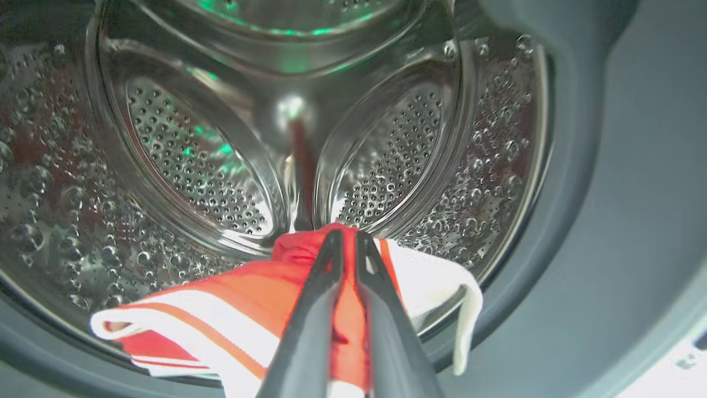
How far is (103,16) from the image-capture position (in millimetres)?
262

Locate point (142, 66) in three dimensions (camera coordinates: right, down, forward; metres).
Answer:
(-0.245, -0.148, 0.305)

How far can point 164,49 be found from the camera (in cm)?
30.3

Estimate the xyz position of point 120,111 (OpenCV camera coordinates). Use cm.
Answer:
(-26.9, -9.5, 30.3)

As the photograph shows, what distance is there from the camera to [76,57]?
0.26m

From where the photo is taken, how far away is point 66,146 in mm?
254

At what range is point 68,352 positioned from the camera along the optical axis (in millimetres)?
147

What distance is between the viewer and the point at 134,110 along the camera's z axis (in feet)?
1.03

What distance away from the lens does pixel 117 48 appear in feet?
0.93

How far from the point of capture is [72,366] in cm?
14.3

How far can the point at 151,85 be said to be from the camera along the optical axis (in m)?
0.32
